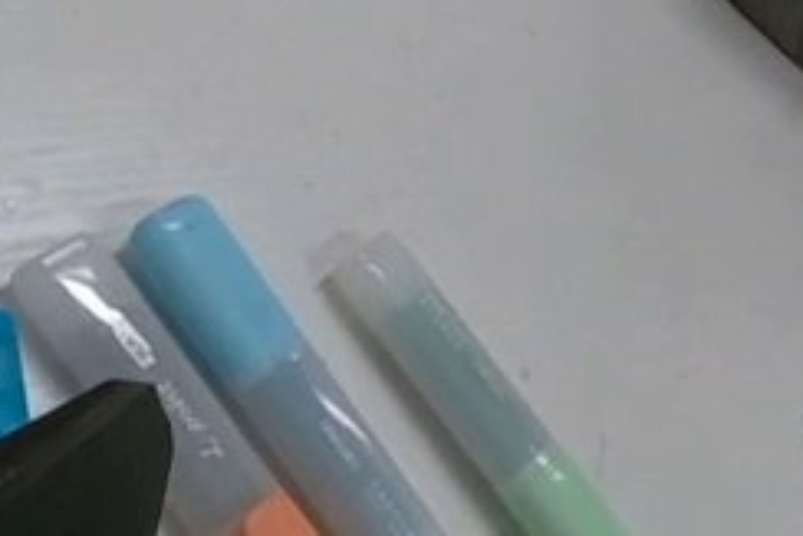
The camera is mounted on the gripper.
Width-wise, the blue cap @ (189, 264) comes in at 2.3 cm.
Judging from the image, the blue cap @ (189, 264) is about 4.6 cm long.
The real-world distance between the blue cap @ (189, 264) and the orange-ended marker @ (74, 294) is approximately 2.7 cm.
